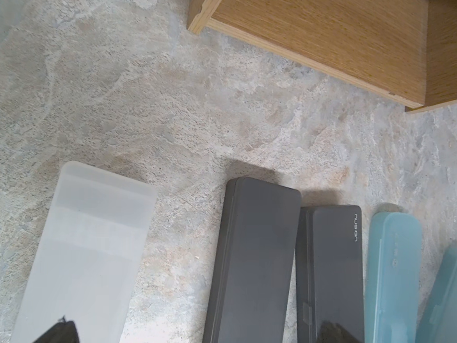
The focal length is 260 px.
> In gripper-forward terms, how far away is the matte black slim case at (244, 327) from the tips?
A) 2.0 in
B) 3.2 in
B
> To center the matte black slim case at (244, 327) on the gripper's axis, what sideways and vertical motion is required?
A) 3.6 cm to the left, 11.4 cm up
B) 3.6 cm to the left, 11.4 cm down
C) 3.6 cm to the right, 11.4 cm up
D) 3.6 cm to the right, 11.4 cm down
D
